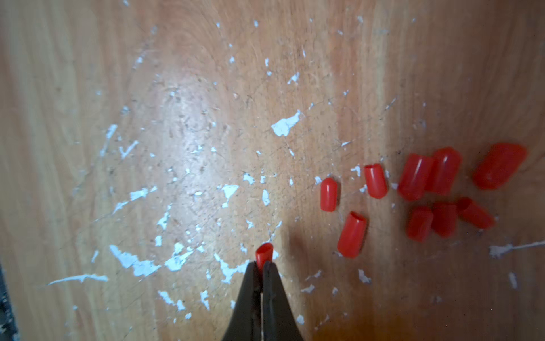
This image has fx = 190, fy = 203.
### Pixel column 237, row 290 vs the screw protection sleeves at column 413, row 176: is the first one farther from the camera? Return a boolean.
true

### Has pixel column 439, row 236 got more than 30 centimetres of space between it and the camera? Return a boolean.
false

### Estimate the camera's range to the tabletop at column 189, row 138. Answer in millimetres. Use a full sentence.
Relative to the camera, the tabletop at column 189, row 138 sits at a depth of 124 millimetres.

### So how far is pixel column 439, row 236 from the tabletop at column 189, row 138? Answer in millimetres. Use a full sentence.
The distance from pixel column 439, row 236 to the tabletop at column 189, row 138 is 163 millimetres.

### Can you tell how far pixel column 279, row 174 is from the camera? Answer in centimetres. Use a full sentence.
The distance between the lens and pixel column 279, row 174 is 12.0 centimetres.

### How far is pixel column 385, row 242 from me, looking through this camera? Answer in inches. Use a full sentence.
The distance from the camera to pixel column 385, row 242 is 4.6 inches.

